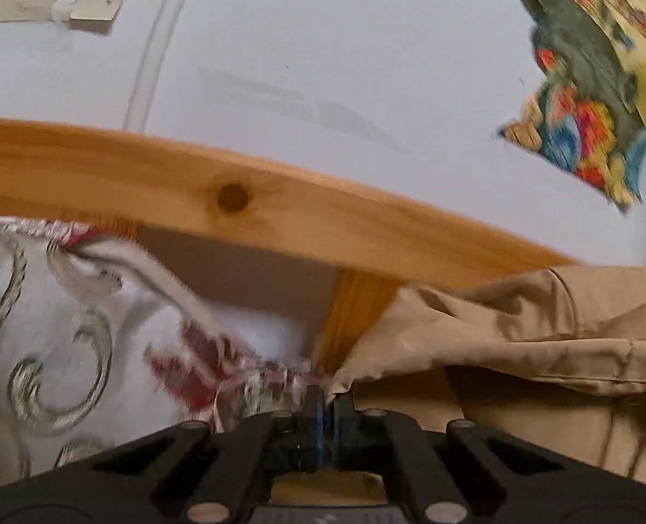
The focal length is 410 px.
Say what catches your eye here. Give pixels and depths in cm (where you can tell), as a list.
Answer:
- large tan garment (570, 334)
- wooden bed rail (225, 191): 25.6 cm
- white wall (324, 29): 30.3 cm

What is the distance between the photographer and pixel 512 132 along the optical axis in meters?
0.351

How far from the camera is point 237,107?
0.308m

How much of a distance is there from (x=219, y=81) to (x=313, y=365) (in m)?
0.237

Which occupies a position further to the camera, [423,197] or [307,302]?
[423,197]

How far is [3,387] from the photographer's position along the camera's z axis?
142mm

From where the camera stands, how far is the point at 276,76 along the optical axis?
307 millimetres

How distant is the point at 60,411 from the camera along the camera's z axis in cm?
16.0

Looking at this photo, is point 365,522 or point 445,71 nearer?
point 365,522

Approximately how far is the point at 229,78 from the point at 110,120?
104 millimetres

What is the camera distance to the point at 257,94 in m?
0.308

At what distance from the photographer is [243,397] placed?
23.8cm

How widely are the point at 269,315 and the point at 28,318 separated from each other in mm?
175

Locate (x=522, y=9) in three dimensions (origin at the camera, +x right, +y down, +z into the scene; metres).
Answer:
(0.198, -0.263, 0.318)

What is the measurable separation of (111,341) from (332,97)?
0.249m

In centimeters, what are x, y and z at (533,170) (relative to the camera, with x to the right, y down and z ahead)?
(21.1, -9.6, 36.4)

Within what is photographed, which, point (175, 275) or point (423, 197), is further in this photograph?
point (423, 197)

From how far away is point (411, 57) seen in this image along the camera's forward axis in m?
0.320
